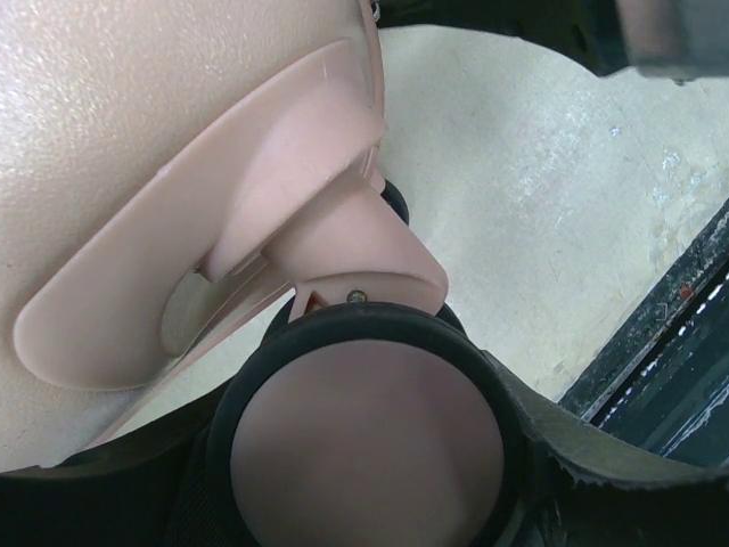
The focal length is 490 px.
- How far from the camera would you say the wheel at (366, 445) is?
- About 9.0 cm
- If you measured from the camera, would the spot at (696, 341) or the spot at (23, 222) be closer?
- The spot at (23, 222)
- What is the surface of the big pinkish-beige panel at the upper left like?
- It has a fine, pebbled texture with a slight shine.
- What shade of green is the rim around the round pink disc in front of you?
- The rim around the pink disc is black, not green.
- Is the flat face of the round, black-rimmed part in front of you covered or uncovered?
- Uncovered
